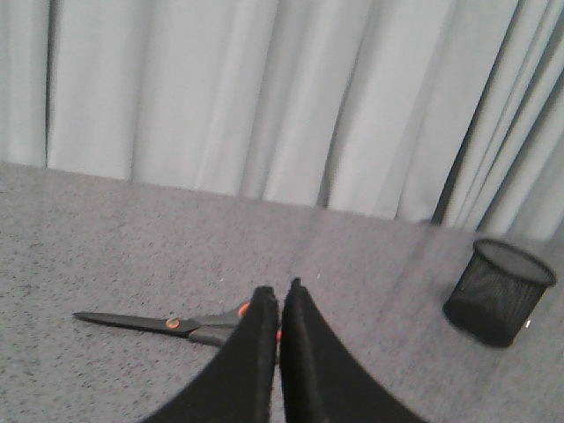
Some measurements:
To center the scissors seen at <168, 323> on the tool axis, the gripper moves 9 centimeters left and 17 centimeters down.
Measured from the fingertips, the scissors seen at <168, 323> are 29 centimeters away.
